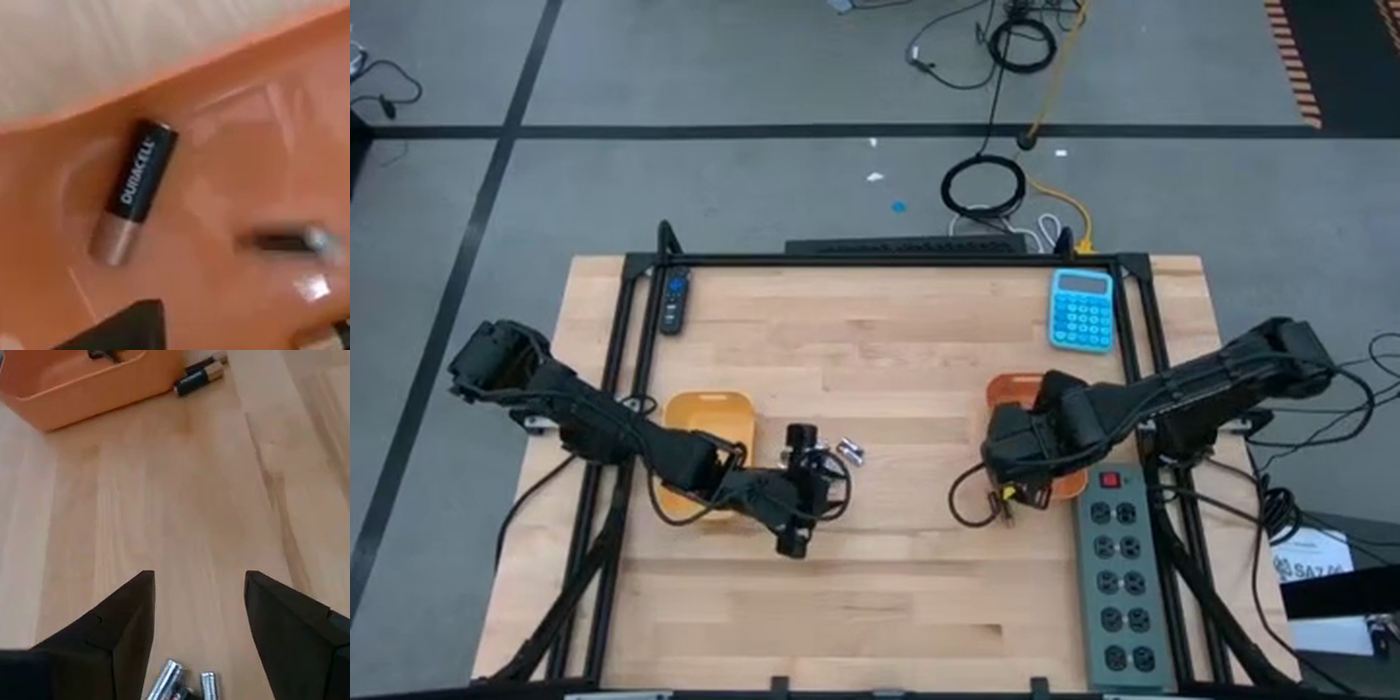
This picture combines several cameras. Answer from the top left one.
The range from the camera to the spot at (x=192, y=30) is 21.5 cm.
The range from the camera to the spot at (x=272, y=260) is 22.7 cm.
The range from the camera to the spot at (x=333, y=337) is 22.5 cm.
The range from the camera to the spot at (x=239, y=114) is 21.9 cm.
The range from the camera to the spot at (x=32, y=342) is 22.1 cm.
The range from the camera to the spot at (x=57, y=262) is 22.2 cm.
